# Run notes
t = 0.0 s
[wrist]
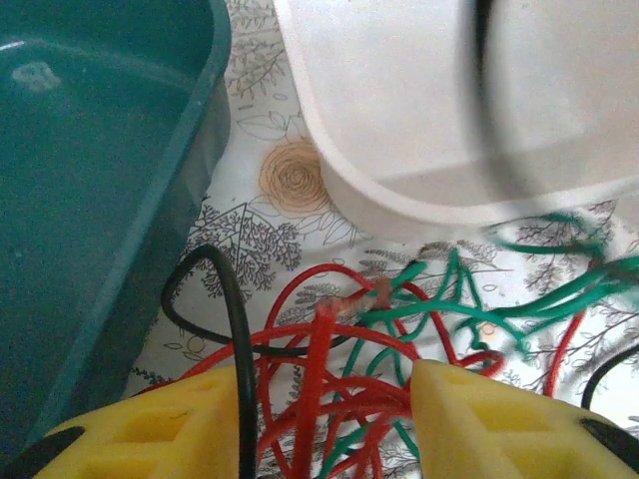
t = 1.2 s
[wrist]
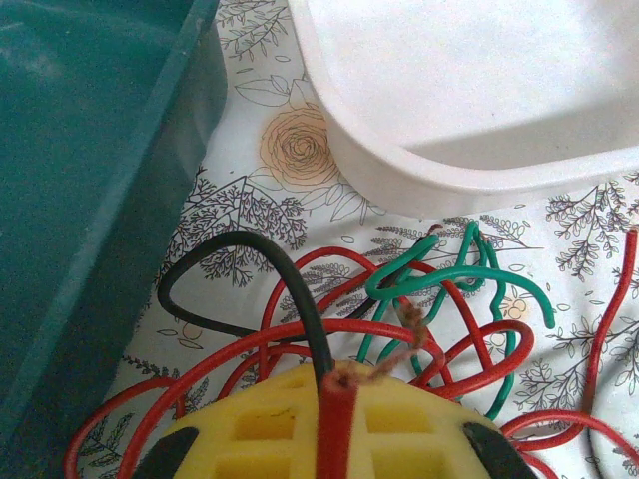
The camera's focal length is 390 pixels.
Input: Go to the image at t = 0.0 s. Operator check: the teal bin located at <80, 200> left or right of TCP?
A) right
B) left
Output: B) left
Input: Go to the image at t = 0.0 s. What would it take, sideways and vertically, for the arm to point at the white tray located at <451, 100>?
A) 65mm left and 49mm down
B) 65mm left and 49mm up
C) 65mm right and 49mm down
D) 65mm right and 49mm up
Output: D) 65mm right and 49mm up
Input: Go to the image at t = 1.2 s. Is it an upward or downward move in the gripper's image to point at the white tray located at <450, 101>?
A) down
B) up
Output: B) up
